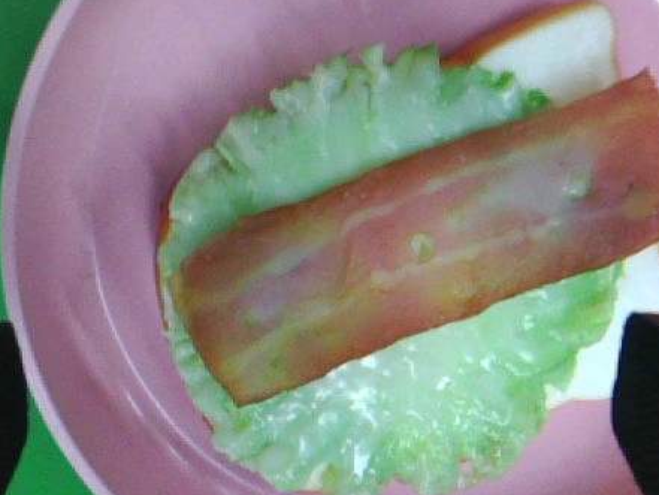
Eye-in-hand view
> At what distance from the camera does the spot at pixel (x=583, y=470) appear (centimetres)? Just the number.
22.4
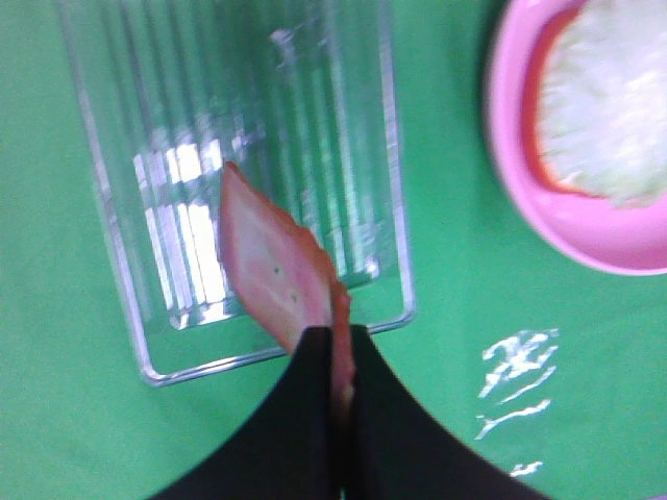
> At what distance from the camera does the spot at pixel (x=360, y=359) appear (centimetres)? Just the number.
9.8
